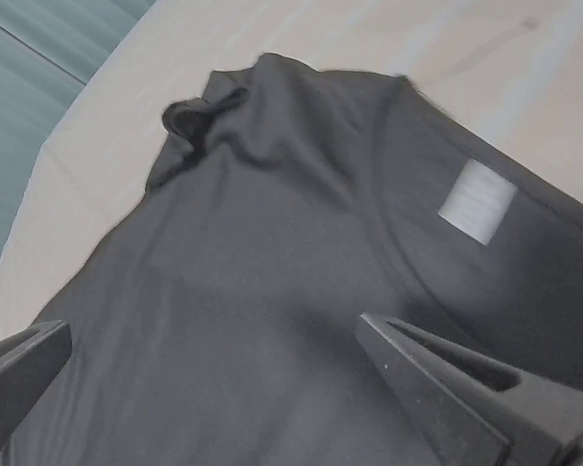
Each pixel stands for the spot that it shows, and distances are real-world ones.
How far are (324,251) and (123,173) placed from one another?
0.32 metres

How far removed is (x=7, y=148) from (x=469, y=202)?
2.00 metres

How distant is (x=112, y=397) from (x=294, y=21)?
388 mm

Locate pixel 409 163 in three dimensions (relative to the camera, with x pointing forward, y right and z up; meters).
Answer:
(0.166, 0.064, 0.035)

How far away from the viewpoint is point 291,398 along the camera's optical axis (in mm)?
157

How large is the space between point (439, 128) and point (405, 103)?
0.092 ft

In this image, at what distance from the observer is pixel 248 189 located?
0.22m

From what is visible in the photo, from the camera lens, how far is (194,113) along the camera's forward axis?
0.845 ft

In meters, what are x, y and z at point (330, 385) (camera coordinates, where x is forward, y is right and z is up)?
(0.151, 0.021, -0.073)

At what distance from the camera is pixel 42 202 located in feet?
2.01

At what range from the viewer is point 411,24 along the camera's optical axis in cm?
19.8

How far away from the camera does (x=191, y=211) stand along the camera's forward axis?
24.9 cm

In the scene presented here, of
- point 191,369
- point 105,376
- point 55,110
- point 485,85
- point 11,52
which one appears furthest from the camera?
point 55,110

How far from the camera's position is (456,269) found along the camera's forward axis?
14.0cm

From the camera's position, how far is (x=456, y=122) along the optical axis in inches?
6.31

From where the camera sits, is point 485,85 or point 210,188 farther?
point 210,188

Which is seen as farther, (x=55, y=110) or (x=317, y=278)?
(x=55, y=110)

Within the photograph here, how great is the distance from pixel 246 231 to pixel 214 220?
0.04 meters

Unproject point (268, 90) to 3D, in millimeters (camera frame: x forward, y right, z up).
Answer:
(232, -14, 112)

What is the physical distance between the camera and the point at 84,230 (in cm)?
37.5

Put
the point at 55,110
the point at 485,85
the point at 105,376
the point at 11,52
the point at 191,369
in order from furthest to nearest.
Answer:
the point at 55,110
the point at 11,52
the point at 105,376
the point at 191,369
the point at 485,85

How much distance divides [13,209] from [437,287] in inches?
91.80

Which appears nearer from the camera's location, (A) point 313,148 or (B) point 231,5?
(A) point 313,148
